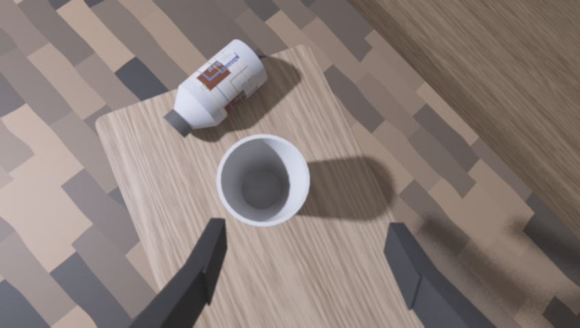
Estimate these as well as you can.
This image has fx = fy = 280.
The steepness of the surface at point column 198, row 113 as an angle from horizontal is 48°.
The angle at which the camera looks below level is 78°.
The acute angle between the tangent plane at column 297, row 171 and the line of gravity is 6°.
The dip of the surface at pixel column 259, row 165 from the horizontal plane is 84°.
